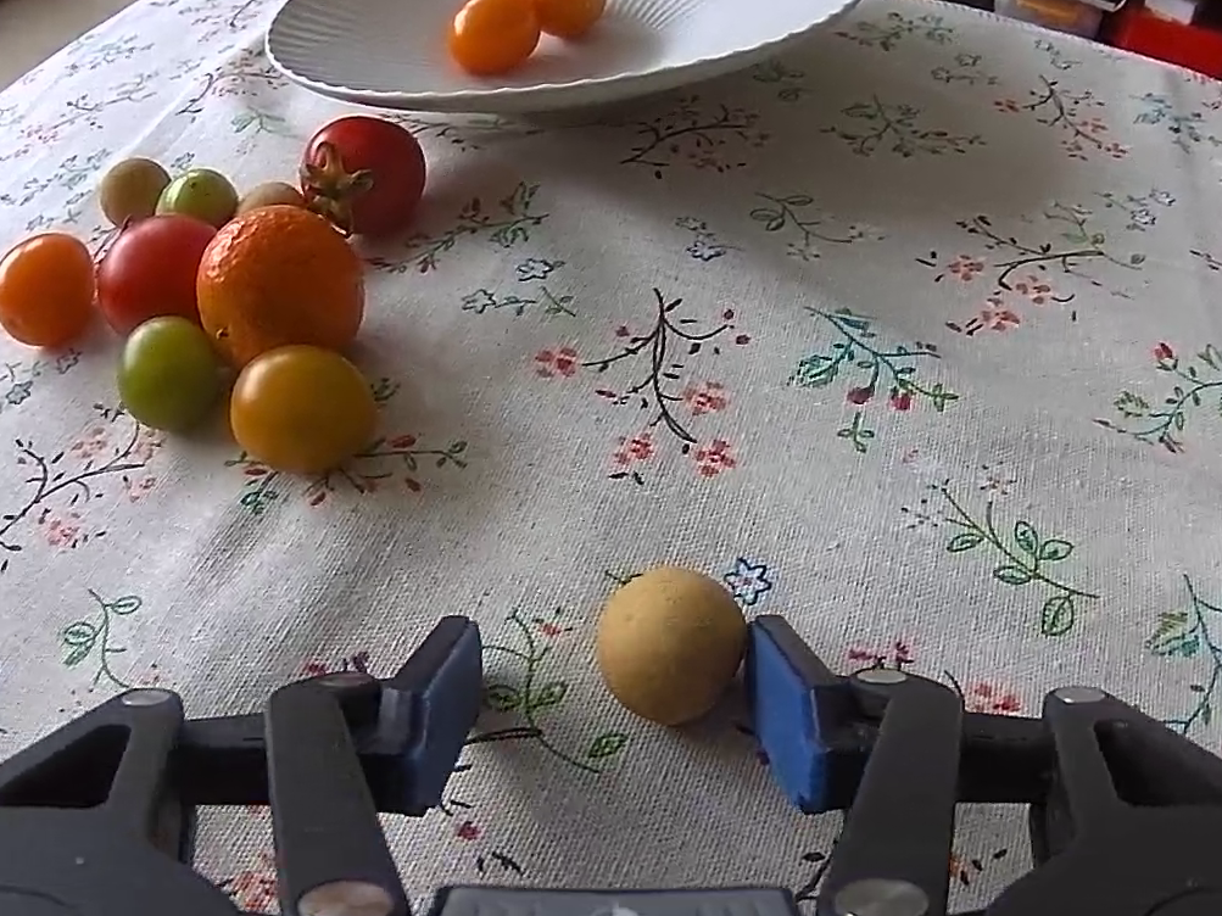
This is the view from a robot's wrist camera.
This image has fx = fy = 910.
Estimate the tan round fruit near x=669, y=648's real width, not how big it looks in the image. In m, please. 0.024
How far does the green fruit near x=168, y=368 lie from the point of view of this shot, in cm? 19.5
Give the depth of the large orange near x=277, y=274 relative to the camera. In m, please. 0.192
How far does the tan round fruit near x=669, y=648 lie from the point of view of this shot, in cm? 14.3
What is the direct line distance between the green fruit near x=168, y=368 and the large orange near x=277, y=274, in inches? 1.4
